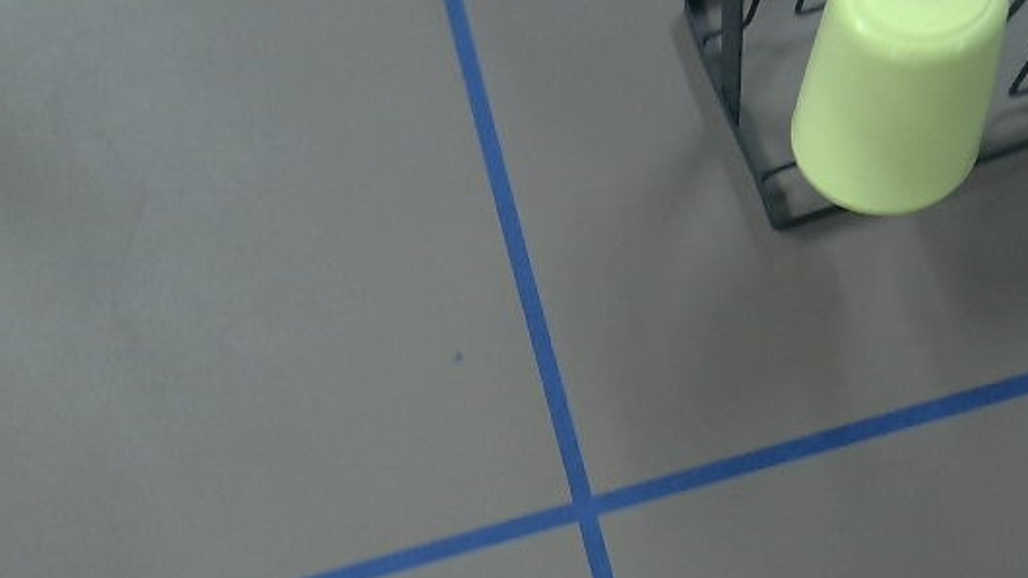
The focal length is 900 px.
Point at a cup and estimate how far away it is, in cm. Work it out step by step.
Location: (887, 121)
Edges: (813, 44), (992, 89)
Apparent size = sqrt((992 - 813)^2 + (89 - 44)^2) = 185 px
Actual size: about 6.6 cm
Distance from the camera = focal length * actual size / apparent size = 900 * 6.6 / 185 = 32.1 cm
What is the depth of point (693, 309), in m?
0.456
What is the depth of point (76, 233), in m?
0.495
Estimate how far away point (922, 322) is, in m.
0.445
